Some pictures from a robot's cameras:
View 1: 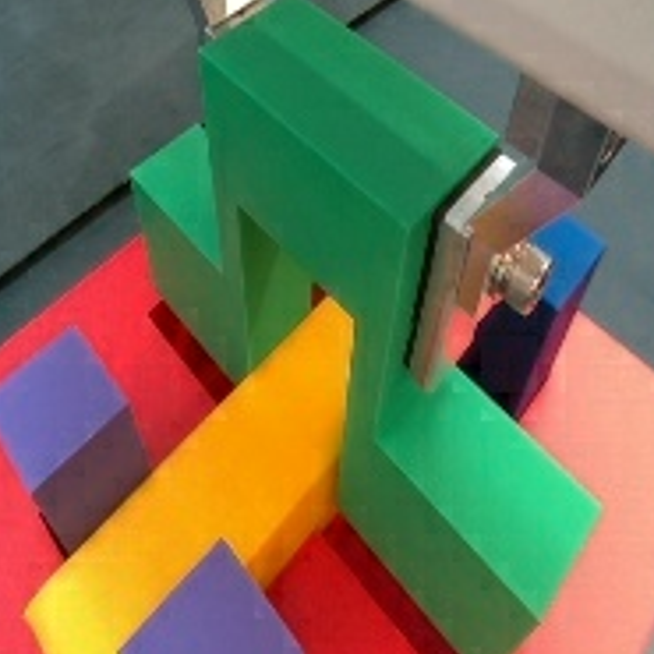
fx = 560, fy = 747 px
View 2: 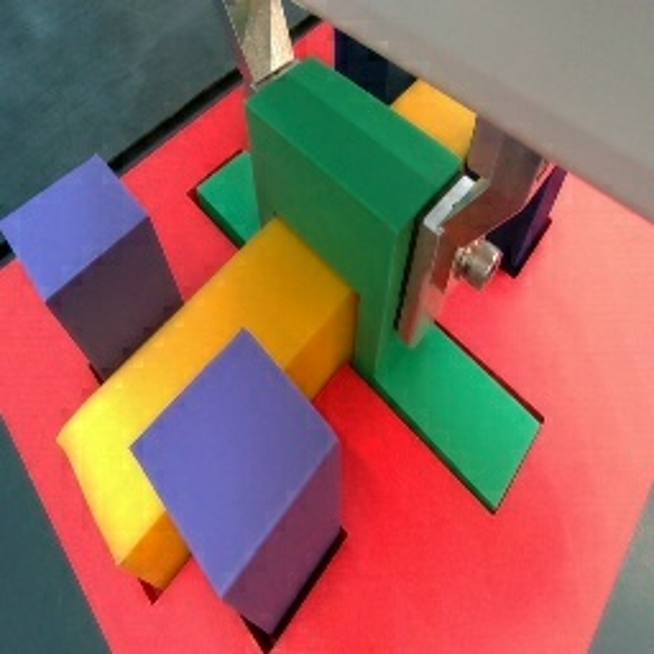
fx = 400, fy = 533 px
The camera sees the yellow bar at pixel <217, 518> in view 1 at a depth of 159 millimetres.
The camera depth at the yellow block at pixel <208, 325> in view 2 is 122 millimetres.
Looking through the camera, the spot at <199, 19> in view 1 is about 136 millimetres away.
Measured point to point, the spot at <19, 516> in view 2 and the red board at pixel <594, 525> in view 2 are 232 millimetres apart.
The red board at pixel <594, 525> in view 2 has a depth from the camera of 121 millimetres.
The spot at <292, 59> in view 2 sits 133 millimetres from the camera.
